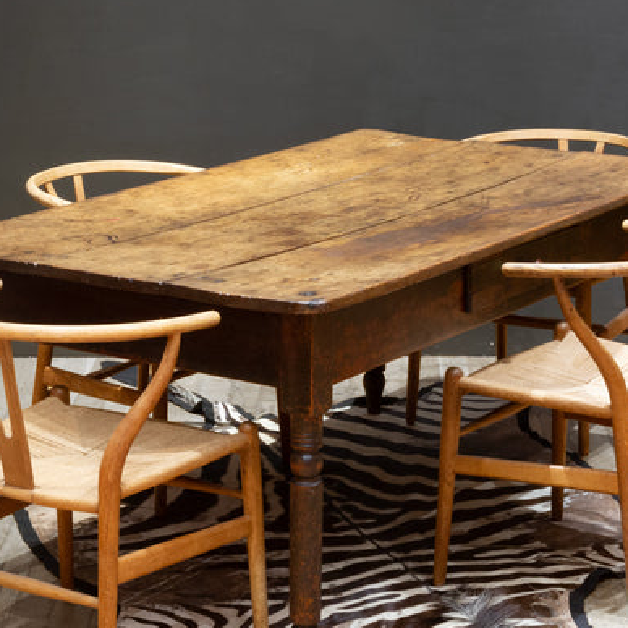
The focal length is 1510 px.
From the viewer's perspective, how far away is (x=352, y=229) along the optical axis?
312cm

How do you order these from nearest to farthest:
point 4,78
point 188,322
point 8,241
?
point 188,322 → point 8,241 → point 4,78

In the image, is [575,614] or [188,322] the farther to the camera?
[575,614]

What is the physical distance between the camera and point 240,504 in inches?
143

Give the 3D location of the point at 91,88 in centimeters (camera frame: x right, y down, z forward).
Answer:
(-69, -70, 464)

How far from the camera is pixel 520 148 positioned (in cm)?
400

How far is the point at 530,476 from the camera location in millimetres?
3026

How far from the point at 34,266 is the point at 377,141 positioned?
4.92 feet

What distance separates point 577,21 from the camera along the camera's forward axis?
15.0 ft

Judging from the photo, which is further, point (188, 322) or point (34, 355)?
point (34, 355)

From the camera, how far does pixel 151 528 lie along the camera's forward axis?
3.49 metres

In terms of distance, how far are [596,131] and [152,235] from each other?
5.76ft

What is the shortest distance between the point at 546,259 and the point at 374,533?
75 cm

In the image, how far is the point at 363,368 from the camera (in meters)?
2.73

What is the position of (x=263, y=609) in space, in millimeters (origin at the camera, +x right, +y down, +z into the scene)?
(-96, 556, 2874)

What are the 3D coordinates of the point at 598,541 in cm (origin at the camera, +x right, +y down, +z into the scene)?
(63, 51, 339)

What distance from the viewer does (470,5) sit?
4.57 metres

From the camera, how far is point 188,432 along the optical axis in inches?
112

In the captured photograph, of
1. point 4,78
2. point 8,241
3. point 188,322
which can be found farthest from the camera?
point 4,78

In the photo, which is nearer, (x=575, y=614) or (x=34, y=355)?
(x=575, y=614)

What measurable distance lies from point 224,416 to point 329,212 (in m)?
1.09

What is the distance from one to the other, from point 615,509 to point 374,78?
168cm

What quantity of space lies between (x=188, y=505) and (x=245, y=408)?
705mm
